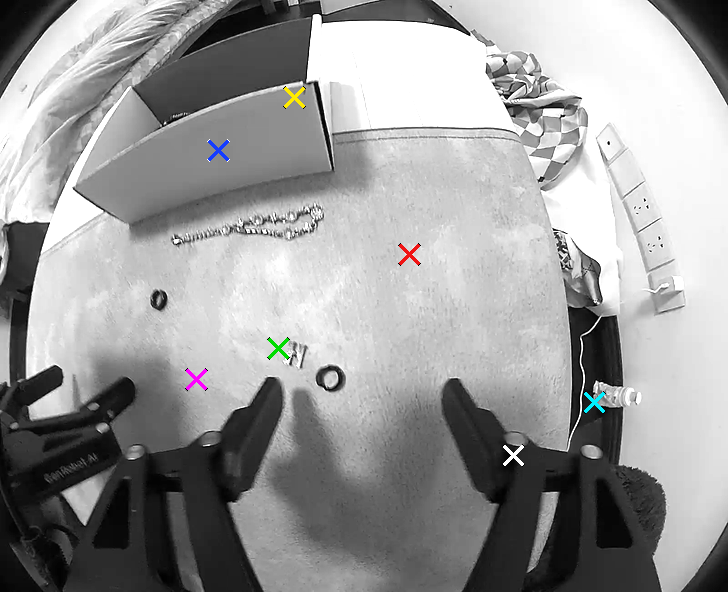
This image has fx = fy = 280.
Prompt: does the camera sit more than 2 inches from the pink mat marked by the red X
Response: Yes.

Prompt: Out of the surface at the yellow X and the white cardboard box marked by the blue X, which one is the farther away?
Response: white cardboard box marked by the blue X

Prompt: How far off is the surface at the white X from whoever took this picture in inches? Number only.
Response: 2.5

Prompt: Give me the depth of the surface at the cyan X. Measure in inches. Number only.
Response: 19.2

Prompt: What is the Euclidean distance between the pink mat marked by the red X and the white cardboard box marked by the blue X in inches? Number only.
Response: 4.8

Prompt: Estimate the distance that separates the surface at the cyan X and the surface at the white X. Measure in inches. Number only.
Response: 27.7

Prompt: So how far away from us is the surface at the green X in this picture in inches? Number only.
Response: 5.5

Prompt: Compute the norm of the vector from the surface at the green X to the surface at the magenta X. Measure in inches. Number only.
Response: 2.2

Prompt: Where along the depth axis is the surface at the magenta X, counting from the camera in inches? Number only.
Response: 5.4

